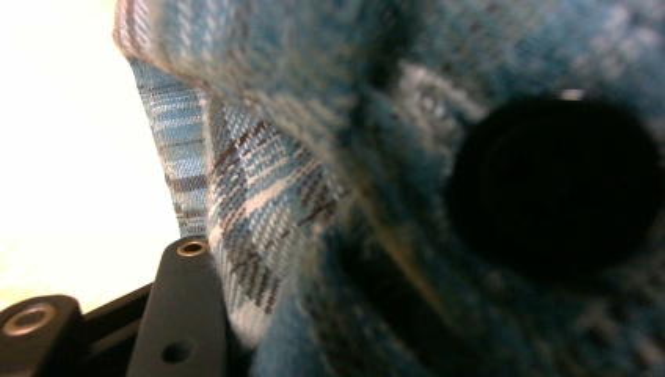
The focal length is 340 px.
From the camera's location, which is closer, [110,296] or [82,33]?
[110,296]

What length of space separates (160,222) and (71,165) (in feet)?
0.16

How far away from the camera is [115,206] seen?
15.4 cm

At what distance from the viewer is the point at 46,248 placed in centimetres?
14.9

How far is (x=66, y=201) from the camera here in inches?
6.04

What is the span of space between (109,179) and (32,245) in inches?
1.66

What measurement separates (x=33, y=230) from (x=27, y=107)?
58mm

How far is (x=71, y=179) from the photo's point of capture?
0.15 metres

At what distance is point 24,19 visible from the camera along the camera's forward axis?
0.547 ft

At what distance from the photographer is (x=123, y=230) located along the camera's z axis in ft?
0.50

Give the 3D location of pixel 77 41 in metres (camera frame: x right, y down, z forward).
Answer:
(-0.125, -0.072, 0.166)

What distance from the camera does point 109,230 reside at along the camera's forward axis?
0.500 feet

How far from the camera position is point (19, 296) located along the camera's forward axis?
14.6cm

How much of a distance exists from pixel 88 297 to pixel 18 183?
2.46 inches

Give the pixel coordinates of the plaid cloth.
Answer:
(314,118)

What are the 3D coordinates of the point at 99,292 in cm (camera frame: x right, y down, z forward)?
(-10.1, 4.5, 14.6)
